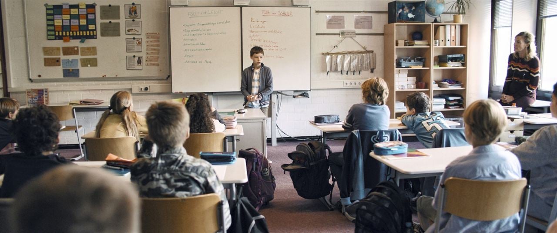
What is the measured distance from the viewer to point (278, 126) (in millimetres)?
7262

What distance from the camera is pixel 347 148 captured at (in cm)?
361

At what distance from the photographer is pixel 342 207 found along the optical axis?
3.87 m

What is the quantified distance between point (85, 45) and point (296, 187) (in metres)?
4.22

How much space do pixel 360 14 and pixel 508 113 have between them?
3.21m

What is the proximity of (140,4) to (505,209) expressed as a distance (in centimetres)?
578

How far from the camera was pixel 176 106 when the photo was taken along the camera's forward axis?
2066 millimetres

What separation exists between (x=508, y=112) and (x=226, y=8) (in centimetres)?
394

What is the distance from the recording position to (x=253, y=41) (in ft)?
22.2

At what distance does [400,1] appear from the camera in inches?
274

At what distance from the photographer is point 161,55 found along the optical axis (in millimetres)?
6781

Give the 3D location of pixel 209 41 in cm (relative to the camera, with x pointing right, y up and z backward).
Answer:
(-99, 107, -670)

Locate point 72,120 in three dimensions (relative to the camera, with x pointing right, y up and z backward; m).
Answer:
(-3.06, -0.06, -6.93)

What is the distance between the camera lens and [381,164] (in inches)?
143

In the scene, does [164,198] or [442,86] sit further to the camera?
[442,86]

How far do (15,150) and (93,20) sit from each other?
2751mm

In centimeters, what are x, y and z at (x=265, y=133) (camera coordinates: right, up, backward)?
(-14, -19, -500)

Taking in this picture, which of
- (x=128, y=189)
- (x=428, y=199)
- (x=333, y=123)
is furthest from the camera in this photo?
(x=333, y=123)

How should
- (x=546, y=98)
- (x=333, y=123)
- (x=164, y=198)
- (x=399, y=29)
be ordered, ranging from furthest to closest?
(x=399, y=29)
(x=546, y=98)
(x=333, y=123)
(x=164, y=198)

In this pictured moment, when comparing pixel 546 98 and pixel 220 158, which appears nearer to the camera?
pixel 220 158

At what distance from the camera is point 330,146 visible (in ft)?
22.7

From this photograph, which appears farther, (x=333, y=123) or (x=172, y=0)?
(x=172, y=0)

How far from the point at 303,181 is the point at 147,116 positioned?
218 cm
